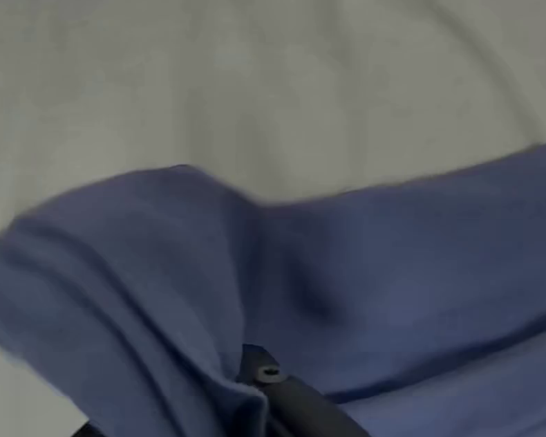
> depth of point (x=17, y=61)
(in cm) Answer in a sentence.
The camera is separated from point (x=17, y=61) by 24.0 centimeters.
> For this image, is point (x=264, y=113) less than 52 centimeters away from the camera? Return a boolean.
True
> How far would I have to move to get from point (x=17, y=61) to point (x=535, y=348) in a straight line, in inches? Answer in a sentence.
In the real scene, point (x=17, y=61) and point (x=535, y=348) are separated by 15.0 inches, point to point.
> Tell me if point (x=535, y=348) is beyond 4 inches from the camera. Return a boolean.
True
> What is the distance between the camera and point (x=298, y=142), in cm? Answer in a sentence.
From the viewpoint of this photo, point (x=298, y=142) is 21.2 centimeters away.
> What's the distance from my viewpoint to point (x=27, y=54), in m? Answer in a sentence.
The depth of point (x=27, y=54) is 0.242 meters.
